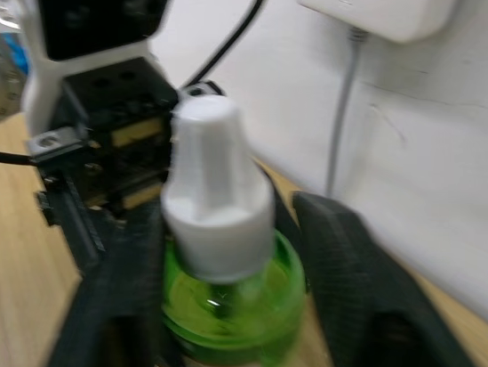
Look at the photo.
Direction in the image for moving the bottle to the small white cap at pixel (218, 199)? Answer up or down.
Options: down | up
up
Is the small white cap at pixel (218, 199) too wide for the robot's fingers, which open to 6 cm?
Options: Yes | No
No
